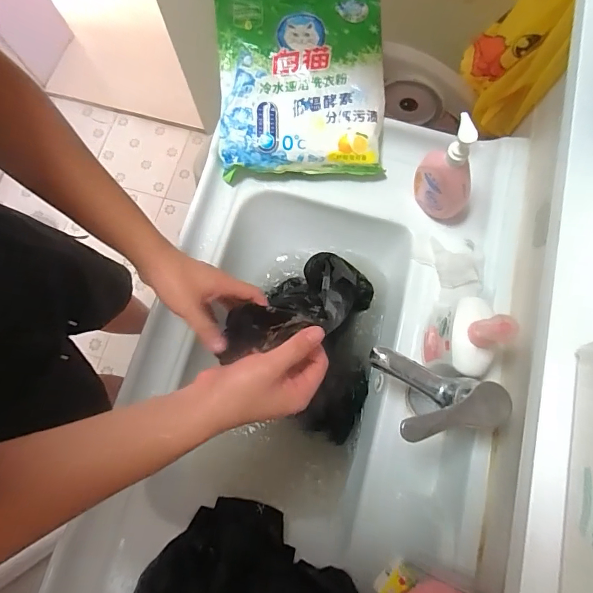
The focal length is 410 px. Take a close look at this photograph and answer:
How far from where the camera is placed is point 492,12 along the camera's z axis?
689 millimetres

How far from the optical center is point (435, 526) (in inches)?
21.31

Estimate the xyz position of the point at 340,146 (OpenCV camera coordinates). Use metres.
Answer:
(0.069, -0.234, 0.616)

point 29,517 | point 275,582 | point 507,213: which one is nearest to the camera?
point 29,517

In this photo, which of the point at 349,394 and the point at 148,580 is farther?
the point at 349,394

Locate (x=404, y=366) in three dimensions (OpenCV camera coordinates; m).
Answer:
(0.126, 0.079, 0.476)

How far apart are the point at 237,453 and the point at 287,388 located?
1.003 feet

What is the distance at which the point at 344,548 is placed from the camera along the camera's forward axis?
573mm

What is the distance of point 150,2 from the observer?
2.135 m

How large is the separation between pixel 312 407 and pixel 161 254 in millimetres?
341

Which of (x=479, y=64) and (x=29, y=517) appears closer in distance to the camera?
(x=29, y=517)

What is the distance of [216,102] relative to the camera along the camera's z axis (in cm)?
122.6

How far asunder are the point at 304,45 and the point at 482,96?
315 mm

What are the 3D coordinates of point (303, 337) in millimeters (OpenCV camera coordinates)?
(7, 37, 387)

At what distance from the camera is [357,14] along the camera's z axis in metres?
0.609

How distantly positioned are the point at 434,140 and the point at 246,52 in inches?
12.79

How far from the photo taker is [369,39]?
60.5cm

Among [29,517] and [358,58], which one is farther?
[358,58]

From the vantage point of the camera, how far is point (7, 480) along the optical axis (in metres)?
0.349

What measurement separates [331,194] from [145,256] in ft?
1.053

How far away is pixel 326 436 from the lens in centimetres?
64.8

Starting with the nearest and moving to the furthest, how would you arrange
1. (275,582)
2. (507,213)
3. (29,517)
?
(29,517), (275,582), (507,213)

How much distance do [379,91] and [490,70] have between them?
7.65 inches
